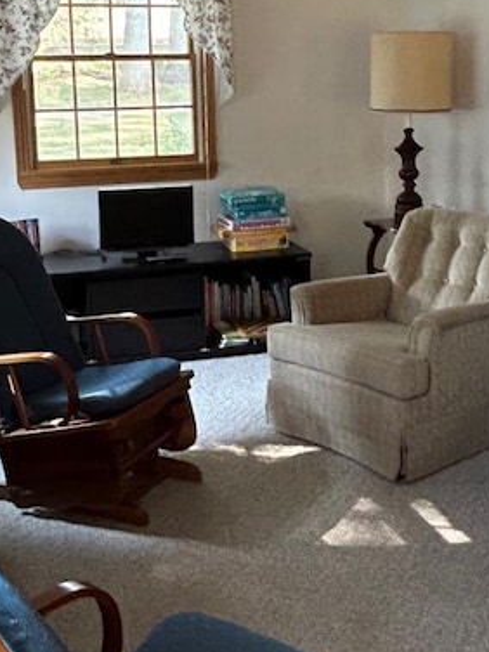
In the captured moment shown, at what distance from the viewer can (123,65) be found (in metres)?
5.37

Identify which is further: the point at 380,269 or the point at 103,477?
the point at 380,269

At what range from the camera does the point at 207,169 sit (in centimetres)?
554

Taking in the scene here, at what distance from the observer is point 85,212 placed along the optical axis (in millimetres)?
5413

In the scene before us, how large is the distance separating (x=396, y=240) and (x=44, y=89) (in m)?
2.19

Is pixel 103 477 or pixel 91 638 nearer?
pixel 91 638

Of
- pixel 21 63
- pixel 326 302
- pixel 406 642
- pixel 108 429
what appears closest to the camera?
pixel 406 642

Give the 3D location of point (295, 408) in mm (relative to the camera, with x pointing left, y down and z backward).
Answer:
(-220, 339, -4133)

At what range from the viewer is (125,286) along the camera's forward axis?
16.8 feet

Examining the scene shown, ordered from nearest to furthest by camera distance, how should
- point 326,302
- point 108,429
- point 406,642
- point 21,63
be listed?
point 406,642, point 108,429, point 326,302, point 21,63

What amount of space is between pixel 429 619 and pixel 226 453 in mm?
1398

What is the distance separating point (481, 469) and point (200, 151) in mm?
2615

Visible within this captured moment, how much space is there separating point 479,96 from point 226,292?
1719 mm

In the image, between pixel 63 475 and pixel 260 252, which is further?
pixel 260 252

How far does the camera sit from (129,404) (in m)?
3.49

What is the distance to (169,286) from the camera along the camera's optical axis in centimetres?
517

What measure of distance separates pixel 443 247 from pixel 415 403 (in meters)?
0.88

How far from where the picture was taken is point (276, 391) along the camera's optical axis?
13.8 ft

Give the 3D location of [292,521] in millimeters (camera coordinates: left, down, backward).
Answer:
(-172, 674, -3476)

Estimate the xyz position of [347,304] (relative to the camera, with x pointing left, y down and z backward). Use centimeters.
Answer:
(-46, -10, -427)

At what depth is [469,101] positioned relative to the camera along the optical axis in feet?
16.2

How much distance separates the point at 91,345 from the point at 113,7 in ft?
6.21

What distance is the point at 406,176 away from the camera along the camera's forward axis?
200 inches
